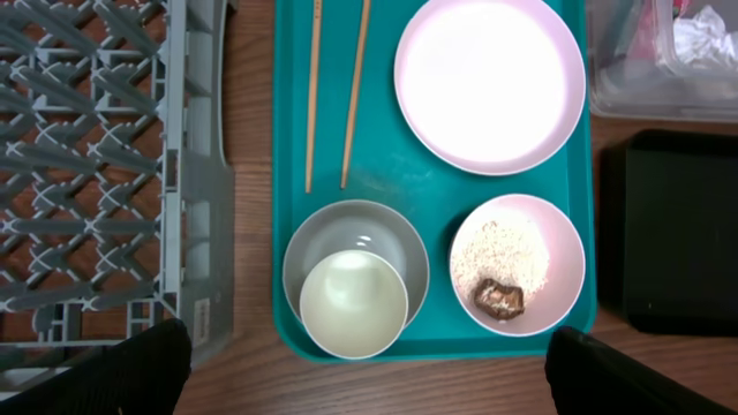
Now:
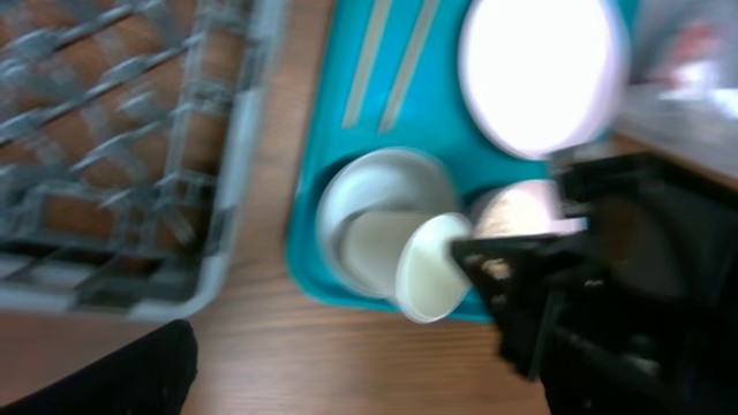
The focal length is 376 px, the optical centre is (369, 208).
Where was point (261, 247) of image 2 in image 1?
[255, 318]
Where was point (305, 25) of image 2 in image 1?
[253, 117]
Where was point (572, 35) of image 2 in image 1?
[519, 40]
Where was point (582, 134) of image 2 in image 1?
[564, 131]
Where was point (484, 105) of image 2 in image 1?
[440, 135]
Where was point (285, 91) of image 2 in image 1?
[248, 176]
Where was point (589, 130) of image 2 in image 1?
[572, 125]
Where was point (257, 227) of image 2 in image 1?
[248, 301]
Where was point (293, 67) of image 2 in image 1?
[250, 154]
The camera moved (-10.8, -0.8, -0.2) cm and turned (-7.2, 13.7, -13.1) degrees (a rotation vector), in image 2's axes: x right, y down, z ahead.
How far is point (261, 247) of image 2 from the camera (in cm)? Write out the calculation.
Same point in image 1: (255, 318)
Lens distortion: small
Without the rotation = (255, 318) rotated by (7.2, -13.7, 13.1) degrees = (133, 236)
Disparity in x = 133 − 261 = -128 px
Pixels from centre = 133 − 369 = -236 px
Depth = (focal length × move right − pixels from centre × move ahead) ÷ disparity = (376 × (-10.8) − (-236) × (-0.2)) ÷ (-128) = (-4060.8 − 47.2) ÷ (-128) = -4108 ÷ (-128) = 32.1 cm
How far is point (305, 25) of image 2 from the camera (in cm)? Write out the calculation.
Same point in image 1: (253, 117)
Lens distortion: small
Without the rotation = (253, 117) rotated by (7.2, -13.7, 13.1) degrees = (171, 13)
Disparity in x = 171 − 305 = -134 px
Pixels from centre = 171 − 369 = -198 px
Depth = (focal length × move right − pixels from centre × move ahead) ÷ disparity = (376 × (-10.8) − (-198) × (-0.2)) ÷ (-134) = (-4060.8 − 39.6) ÷ (-134) = -4100.4 ÷ (-134) = 30.6 cm
